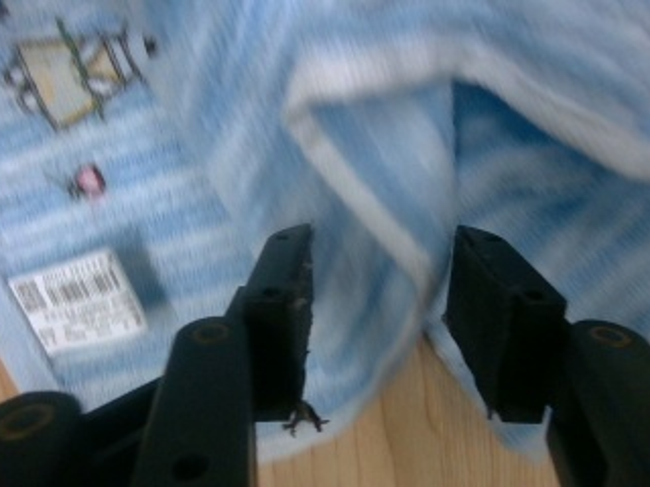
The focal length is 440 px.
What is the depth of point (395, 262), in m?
0.11
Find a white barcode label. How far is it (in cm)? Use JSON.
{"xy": [76, 299], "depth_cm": 14.0}
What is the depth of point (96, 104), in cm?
12.6
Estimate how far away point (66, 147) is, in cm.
12.9
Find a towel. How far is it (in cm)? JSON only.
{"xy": [569, 90], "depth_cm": 9.8}
